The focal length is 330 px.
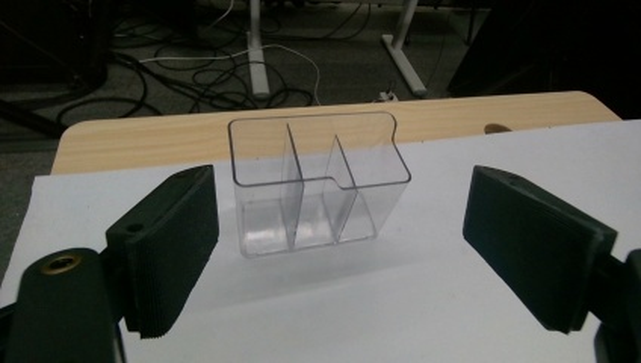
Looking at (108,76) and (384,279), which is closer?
(384,279)

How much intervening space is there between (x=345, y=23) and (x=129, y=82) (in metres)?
1.16

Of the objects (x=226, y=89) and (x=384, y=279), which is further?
(x=226, y=89)

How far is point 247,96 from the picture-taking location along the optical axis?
1327 mm

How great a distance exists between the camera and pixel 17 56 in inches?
42.71

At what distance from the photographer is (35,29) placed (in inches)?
39.23

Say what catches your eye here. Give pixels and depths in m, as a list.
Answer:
- organizer (318, 185): 0.213 m

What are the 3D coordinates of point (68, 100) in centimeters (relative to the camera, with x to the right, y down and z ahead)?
(-90.8, -29.3, 117.3)

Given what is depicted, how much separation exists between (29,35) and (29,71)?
7.25 inches

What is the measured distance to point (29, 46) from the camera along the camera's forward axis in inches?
42.01

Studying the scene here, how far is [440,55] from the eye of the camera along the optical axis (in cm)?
176.3

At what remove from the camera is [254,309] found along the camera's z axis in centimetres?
25.2

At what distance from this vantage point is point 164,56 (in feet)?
4.59

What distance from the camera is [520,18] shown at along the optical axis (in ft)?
3.80

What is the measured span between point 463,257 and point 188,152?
30.4cm

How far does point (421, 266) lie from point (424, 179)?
0.347 ft

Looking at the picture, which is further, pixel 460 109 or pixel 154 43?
pixel 154 43

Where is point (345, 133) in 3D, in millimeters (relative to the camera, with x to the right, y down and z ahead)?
(20, -39, 266)
